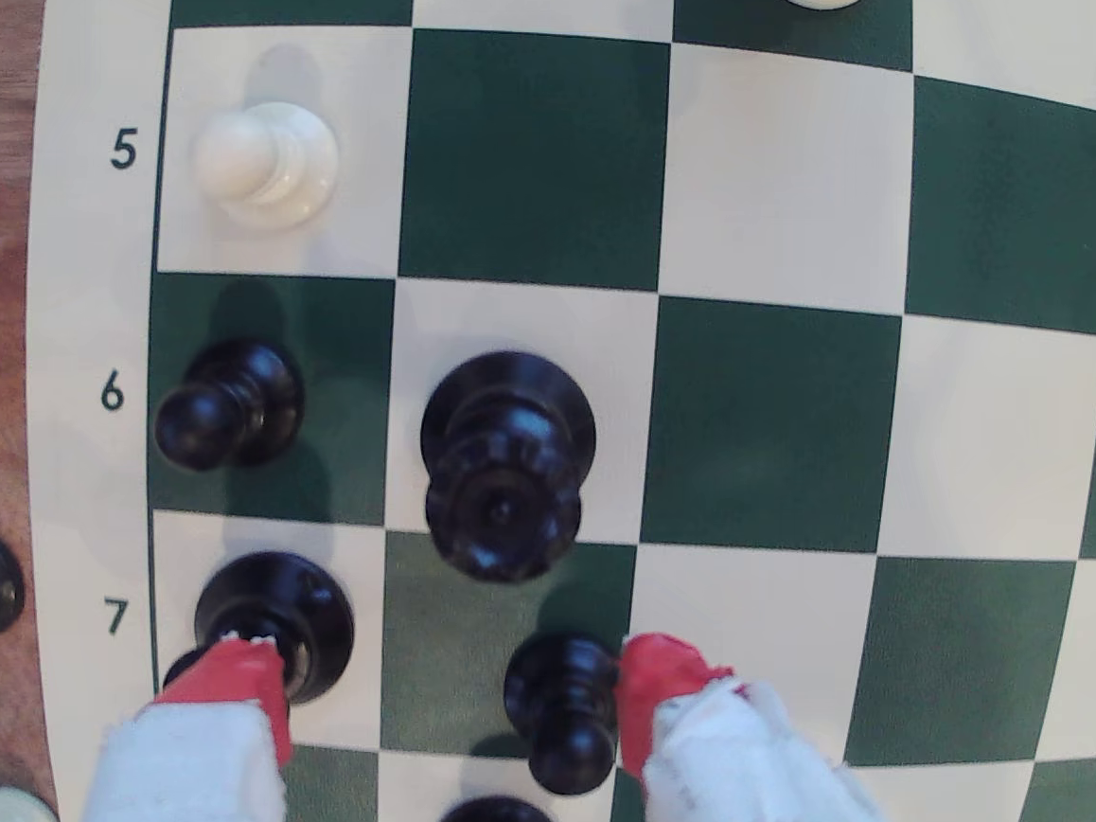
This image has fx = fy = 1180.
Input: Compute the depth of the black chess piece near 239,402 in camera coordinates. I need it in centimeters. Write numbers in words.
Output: fifteen centimetres
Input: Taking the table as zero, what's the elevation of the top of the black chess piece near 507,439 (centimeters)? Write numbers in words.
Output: three centimetres
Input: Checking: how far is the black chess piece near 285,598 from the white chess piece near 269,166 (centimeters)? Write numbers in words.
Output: six centimetres
